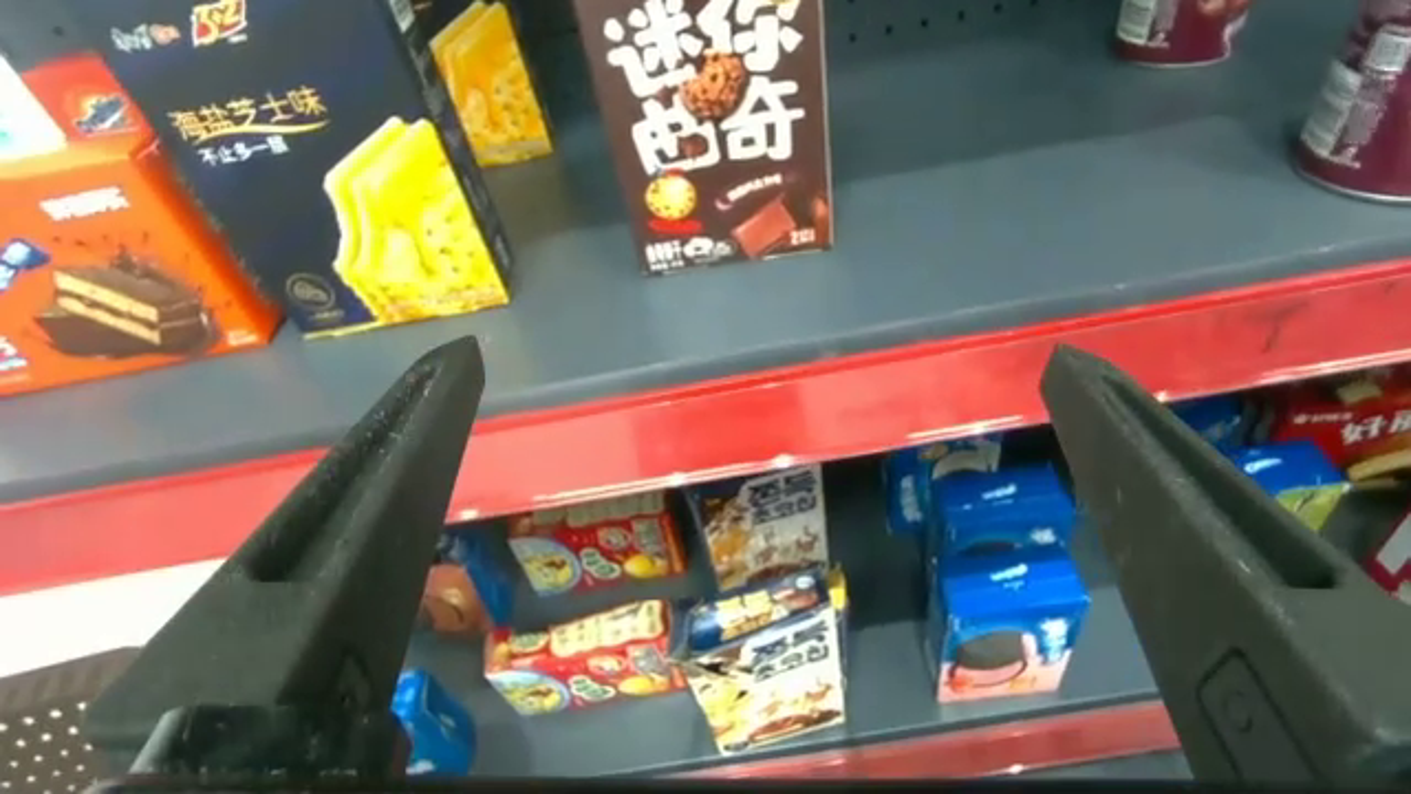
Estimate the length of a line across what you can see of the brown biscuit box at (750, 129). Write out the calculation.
Actual size: about 8.8 cm
Endpoints: (610, 137), (826, 125)
Apparent size = sqrt((826 - 610)^2 + (137 - 125)^2) = 216 px
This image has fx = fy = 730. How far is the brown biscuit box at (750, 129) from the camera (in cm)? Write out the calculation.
Depth = focal length * actual size / apparent size = 730 * 8.8 / 216 = 29.7 cm
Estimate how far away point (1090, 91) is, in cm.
41.5
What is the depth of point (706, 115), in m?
0.290
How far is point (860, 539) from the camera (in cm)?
68.3
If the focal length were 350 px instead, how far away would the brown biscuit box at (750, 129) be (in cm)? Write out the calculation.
Depth = focal length * actual size / apparent size = 350 * 8.8 / 216 = 14.3 cm
